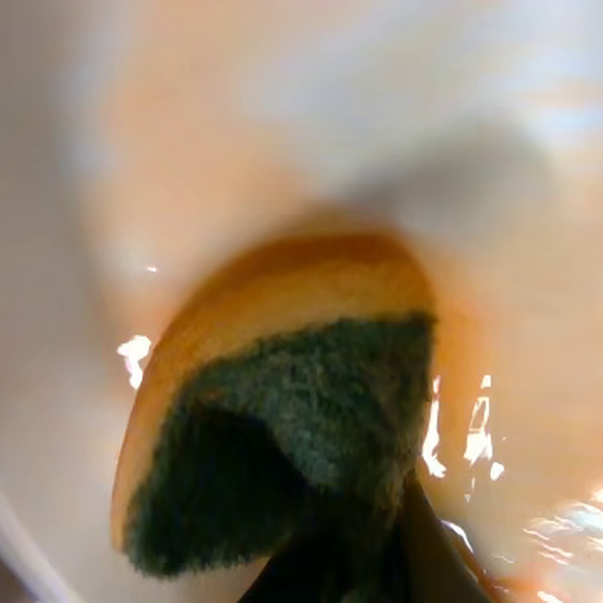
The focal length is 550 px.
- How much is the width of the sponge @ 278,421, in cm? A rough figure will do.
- Roughly 5 cm
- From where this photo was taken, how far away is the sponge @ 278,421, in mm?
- Roughly 83 mm
